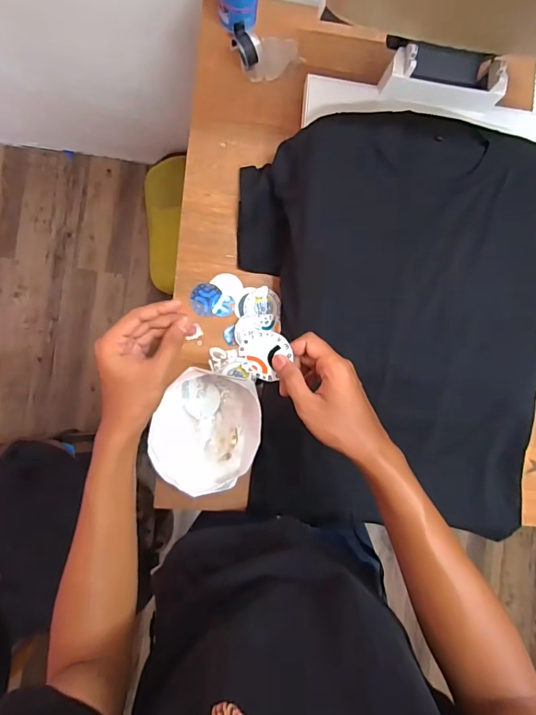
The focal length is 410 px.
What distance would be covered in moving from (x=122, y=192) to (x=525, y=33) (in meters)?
1.248

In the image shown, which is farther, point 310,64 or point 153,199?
point 153,199

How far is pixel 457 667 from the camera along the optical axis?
35.7 cm

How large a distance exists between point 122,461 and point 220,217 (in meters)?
0.444

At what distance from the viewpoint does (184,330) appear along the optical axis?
0.442 m

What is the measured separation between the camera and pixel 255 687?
0.294m

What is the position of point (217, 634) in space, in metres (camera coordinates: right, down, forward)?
(-0.047, 0.260, 0.385)

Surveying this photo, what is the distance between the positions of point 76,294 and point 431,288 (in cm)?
123.9

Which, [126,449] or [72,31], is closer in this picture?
[126,449]

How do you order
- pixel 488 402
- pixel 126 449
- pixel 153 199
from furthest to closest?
pixel 153 199 → pixel 488 402 → pixel 126 449

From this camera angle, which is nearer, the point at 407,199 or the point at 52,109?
the point at 407,199

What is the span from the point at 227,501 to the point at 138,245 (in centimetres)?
106.8

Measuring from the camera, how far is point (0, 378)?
4.616 feet

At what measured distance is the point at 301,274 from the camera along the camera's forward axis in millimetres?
620

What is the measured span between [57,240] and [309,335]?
1337 mm

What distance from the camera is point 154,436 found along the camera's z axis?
2.134ft

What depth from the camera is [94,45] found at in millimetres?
1429

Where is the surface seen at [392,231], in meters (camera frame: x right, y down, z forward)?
(0.194, -0.197, 0.641)

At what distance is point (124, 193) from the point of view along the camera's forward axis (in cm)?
145.4

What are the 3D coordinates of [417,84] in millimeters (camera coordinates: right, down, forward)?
(228, -416, 626)

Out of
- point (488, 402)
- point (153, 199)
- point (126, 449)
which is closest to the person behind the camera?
point (126, 449)

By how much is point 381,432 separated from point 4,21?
1836mm

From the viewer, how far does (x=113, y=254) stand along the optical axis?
1.462 m
